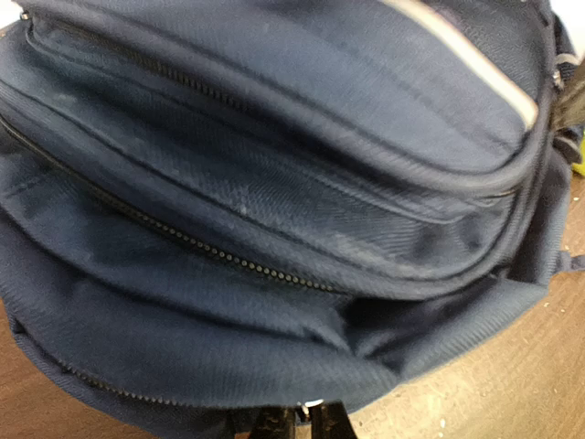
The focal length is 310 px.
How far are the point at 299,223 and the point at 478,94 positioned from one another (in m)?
0.057

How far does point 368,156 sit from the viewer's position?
2.39 inches

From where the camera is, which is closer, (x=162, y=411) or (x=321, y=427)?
(x=321, y=427)

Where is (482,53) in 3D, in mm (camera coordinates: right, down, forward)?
(52, -50, 68)

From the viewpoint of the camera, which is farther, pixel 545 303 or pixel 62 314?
pixel 545 303

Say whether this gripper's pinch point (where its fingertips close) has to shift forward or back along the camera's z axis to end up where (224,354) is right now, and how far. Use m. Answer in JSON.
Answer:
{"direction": "back", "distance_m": 0.043}

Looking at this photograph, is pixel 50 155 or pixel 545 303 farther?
pixel 545 303

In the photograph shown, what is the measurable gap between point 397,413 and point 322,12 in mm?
175

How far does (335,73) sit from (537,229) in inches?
3.17

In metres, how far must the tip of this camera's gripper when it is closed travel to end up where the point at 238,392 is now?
0.051

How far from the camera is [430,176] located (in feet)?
0.205

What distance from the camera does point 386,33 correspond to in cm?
6.6

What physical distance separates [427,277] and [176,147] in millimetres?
58

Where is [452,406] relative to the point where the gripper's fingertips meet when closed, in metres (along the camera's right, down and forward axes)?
(0.087, 0.049, 0.049)

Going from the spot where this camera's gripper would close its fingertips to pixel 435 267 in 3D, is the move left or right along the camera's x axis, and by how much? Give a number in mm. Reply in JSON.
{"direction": "right", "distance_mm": 29}

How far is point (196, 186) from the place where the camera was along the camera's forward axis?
0.053 m

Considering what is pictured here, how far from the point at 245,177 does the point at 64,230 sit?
0.039 metres

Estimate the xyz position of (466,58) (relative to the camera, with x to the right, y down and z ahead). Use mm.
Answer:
(45, -46, 66)

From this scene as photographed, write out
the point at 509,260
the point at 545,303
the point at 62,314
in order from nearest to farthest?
the point at 62,314 → the point at 509,260 → the point at 545,303

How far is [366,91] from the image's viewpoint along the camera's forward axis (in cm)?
6.2

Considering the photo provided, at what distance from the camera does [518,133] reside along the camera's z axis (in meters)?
0.068

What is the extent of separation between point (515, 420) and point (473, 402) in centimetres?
4.3

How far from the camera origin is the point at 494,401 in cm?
14.5

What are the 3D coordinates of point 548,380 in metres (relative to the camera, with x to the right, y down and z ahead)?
(0.179, 0.109, 0.153)

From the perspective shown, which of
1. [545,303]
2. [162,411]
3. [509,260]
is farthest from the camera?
[545,303]

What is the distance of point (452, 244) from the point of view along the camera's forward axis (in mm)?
67

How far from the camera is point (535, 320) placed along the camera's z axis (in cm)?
17.0
